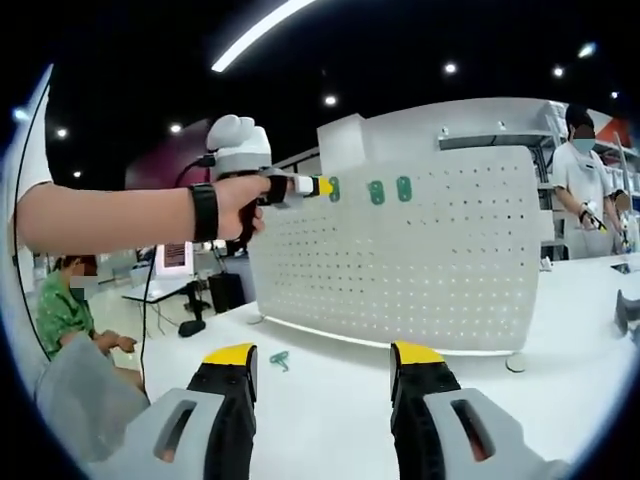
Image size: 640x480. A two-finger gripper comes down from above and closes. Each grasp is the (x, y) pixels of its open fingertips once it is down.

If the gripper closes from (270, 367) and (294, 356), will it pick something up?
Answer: No

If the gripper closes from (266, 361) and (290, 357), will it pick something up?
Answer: No

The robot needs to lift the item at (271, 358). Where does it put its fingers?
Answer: [[268, 364], [291, 354]]

